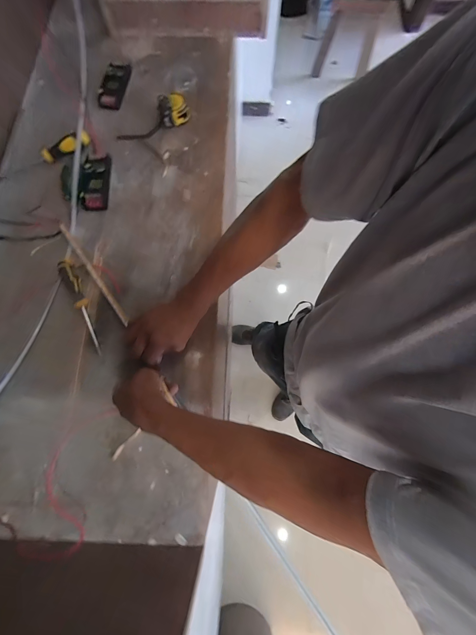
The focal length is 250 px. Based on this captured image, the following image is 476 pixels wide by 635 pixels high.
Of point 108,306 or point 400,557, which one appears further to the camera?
point 108,306

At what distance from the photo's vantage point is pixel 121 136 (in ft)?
2.013

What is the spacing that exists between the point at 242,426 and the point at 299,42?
2761 mm

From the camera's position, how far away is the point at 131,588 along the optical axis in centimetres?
31.1

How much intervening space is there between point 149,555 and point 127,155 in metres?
0.787

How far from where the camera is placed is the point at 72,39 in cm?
68.2

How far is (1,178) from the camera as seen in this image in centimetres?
58.8

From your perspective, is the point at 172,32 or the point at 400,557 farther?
the point at 172,32

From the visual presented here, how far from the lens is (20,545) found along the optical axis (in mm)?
392

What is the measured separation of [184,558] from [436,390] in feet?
1.401

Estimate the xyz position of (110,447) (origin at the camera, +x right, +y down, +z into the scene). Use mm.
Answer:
(-220, 225, 433)

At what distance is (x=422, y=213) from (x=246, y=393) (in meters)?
1.227

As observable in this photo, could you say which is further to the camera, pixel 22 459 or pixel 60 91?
pixel 60 91

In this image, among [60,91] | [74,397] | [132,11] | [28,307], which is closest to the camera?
[74,397]

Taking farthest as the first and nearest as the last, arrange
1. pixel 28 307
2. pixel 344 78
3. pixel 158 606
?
pixel 344 78, pixel 28 307, pixel 158 606

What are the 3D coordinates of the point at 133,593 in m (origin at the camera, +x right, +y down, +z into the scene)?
(-0.127, 0.334, 0.303)

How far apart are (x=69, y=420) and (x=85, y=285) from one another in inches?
10.02

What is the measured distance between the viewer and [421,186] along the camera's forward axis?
181 mm

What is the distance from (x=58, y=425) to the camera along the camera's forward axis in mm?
443

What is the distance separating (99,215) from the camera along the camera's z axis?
1.829ft

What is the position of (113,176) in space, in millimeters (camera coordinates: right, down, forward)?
(-289, -329, 582)

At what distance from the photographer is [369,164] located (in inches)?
8.63

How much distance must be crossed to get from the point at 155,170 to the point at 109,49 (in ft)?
1.409
